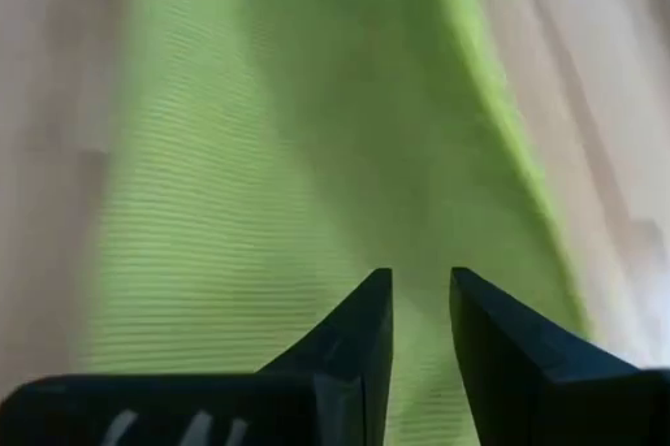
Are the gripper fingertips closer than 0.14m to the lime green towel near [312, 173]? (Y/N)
Y.
